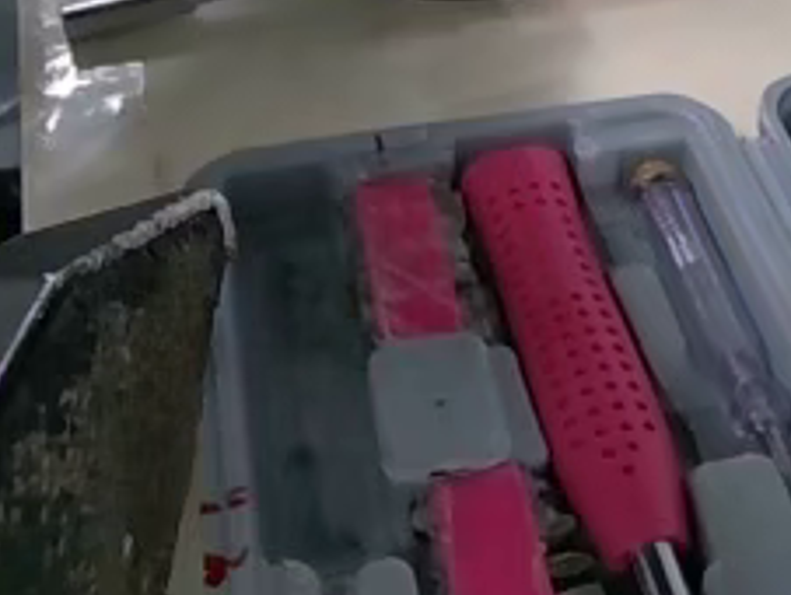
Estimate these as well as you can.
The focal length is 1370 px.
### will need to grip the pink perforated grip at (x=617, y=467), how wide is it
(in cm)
My estimate is 2.1 cm.

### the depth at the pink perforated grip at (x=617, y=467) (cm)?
The pink perforated grip at (x=617, y=467) sits about 23.6 cm away.

